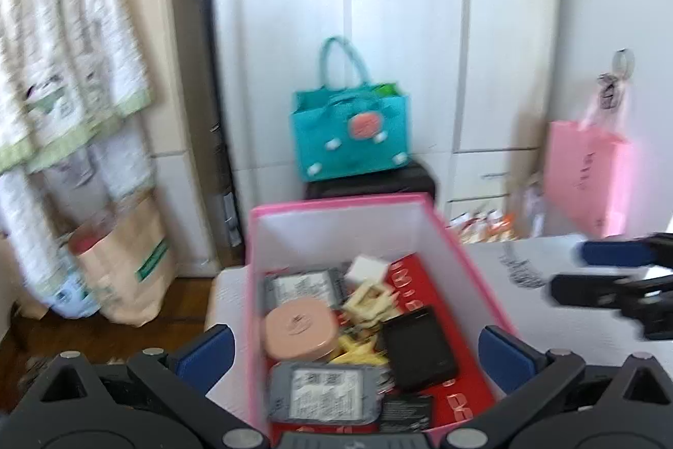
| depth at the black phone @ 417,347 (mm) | 367 |
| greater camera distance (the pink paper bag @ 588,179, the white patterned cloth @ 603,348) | pink paper bag |
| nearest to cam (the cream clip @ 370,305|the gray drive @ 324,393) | gray drive |
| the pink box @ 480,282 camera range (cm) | 33.8 |
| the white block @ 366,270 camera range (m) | 0.462 |
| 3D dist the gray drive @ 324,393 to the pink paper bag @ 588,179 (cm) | 98.2 |
